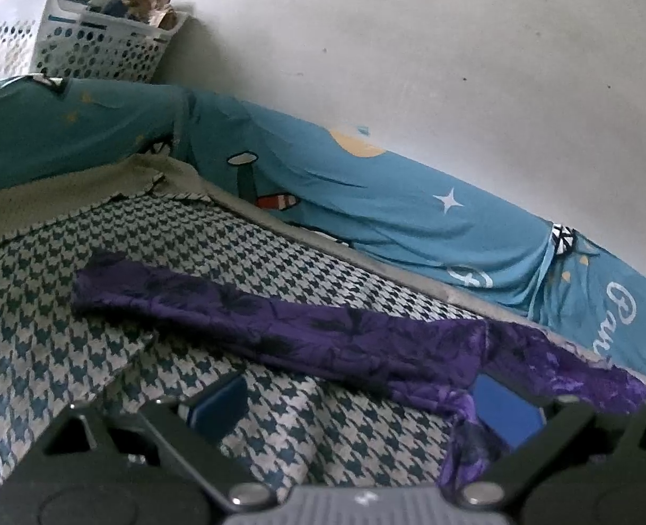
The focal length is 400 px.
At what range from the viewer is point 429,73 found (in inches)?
24.80

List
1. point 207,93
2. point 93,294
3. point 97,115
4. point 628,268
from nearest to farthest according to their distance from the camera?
1. point 93,294
2. point 97,115
3. point 628,268
4. point 207,93

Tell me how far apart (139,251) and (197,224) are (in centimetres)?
11.4

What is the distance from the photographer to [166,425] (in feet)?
0.270

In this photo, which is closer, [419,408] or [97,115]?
[419,408]

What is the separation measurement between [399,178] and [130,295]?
1.467 feet

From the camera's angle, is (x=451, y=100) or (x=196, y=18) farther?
(x=196, y=18)

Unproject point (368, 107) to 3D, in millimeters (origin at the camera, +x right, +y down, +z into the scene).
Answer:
(77, -281, 677)

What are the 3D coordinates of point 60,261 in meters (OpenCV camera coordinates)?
(-0.272, -0.005, 0.342)

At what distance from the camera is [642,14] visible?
0.460m

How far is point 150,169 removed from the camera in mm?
593

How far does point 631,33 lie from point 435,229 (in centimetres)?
57.5

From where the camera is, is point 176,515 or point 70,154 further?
point 70,154

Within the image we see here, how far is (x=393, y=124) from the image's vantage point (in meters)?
0.673

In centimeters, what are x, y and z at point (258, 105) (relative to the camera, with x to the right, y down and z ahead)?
(-12.2, -28.7, 67.9)

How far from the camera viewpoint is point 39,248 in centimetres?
34.1

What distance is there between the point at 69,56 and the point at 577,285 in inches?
35.62

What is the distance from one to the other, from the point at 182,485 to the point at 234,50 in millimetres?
821

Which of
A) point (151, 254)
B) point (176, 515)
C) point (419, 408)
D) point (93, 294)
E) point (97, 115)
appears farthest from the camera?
point (97, 115)

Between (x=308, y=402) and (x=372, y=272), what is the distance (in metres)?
0.312

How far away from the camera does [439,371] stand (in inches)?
15.09

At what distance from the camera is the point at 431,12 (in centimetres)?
59.6

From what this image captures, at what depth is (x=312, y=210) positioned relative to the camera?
2.108 feet
